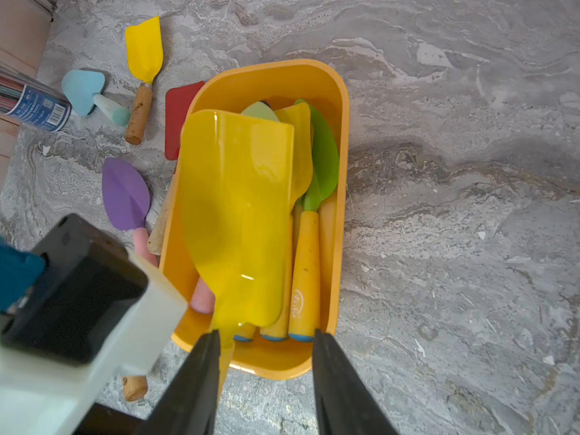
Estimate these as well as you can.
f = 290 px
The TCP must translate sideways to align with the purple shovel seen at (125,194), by 197 mm to the left.
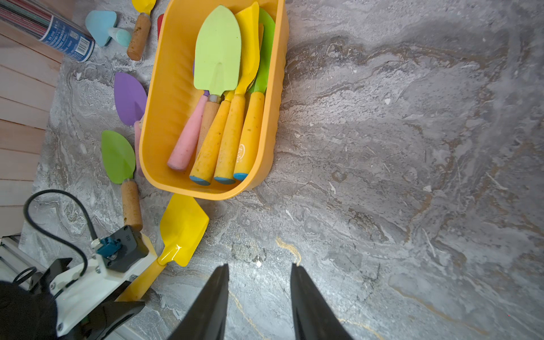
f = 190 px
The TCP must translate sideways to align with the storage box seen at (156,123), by 134 mm to the left.
